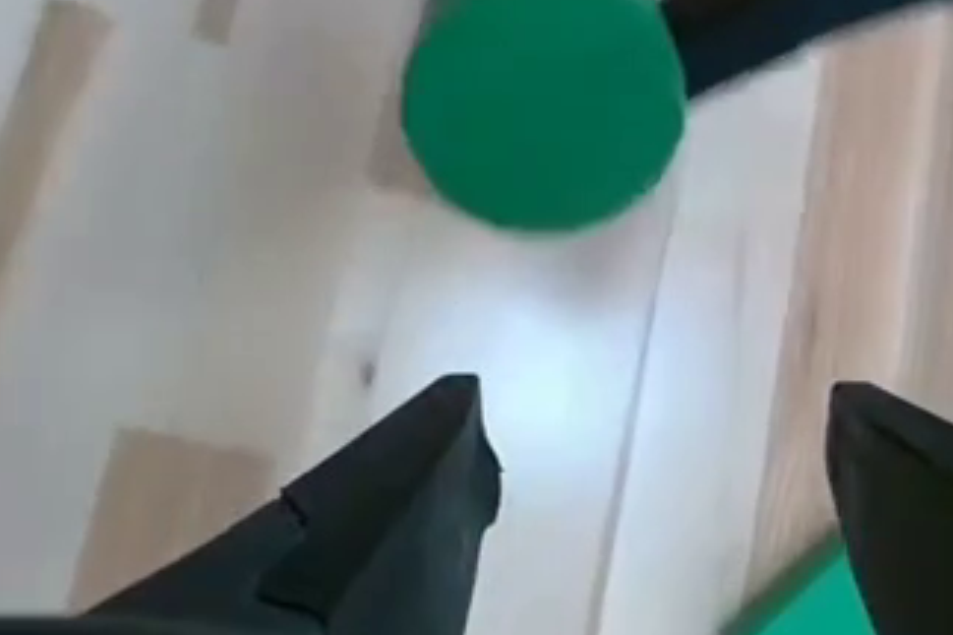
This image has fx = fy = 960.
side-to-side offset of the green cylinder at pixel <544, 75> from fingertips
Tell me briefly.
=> Probably 0.014 m left.
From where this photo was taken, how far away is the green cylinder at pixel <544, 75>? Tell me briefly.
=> Maybe 0.096 m.
